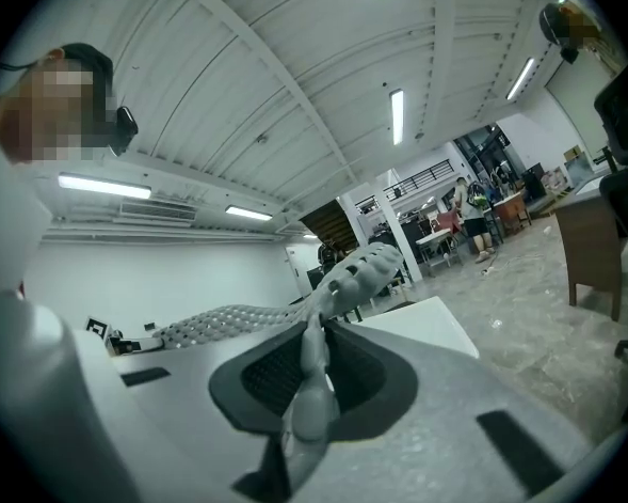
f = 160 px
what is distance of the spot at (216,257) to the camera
Its depth is about 136.3 in.
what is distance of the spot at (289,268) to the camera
Its depth is about 221.3 in.
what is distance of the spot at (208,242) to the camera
Its depth is about 132.4 in.
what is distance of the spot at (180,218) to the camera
Its depth is about 90.2 in.
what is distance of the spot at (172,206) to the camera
Its depth is about 80.6 in.
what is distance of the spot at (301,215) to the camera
Its depth is about 171.9 in.
